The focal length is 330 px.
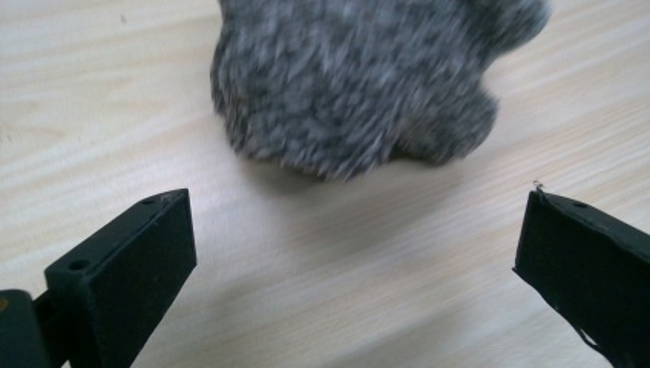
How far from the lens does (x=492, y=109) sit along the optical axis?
0.116m

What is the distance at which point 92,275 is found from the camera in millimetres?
56

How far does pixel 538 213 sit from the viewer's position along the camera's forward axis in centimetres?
7.8

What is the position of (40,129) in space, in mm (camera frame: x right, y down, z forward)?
(-119, -23, 138)

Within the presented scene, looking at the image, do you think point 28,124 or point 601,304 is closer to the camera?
point 601,304

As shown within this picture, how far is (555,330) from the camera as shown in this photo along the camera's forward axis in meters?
0.107

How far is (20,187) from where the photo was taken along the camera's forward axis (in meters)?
0.125

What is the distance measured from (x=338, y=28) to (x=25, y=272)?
128 millimetres

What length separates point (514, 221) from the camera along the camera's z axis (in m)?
0.125

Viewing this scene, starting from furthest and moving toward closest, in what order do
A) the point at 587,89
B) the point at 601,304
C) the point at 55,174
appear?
the point at 587,89 > the point at 55,174 > the point at 601,304

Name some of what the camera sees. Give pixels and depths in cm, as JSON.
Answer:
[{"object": "cloth", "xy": [361, 78], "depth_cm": 8.0}]

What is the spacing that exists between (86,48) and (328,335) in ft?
0.570

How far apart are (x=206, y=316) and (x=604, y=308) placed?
0.104 meters

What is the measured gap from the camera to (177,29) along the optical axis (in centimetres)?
17.0

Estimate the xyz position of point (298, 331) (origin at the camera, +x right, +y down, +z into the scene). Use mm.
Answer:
(-9, 47, 105)

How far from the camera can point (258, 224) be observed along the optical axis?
0.398ft

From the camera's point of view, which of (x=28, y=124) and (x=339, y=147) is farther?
(x=28, y=124)

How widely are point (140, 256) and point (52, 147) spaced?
0.104m
